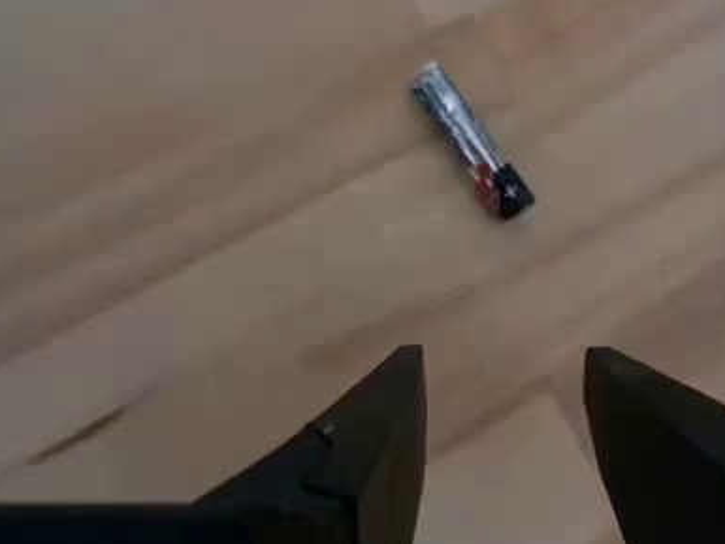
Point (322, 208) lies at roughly 15.2 cm from the camera.
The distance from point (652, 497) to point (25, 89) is 15.0 cm.
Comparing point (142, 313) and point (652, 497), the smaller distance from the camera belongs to point (652, 497).
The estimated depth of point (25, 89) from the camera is 14.7 cm.
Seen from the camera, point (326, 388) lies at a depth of 15.0 cm.
